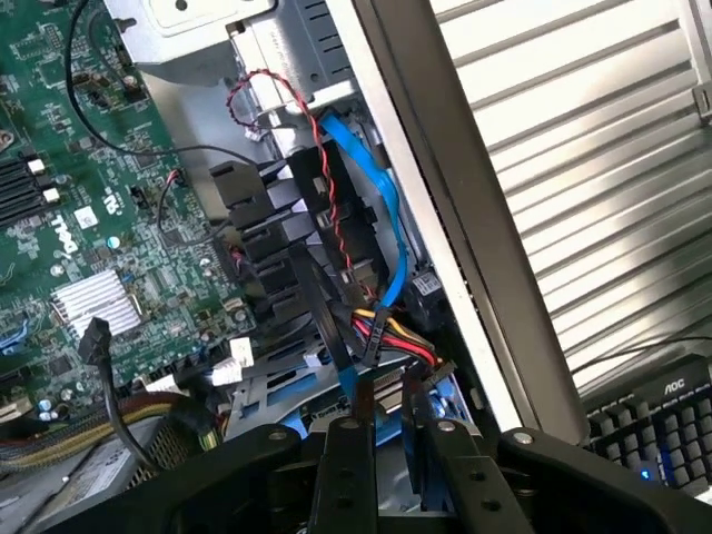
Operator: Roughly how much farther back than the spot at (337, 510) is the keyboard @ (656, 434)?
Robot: 12.8 in
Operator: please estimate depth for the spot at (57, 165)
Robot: 11.9 in
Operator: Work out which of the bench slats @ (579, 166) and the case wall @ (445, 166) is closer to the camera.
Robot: the case wall
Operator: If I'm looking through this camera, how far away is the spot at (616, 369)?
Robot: 16.8 in
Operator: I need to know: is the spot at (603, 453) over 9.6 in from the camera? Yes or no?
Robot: yes
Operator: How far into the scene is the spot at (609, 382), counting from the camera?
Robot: 16.6 in
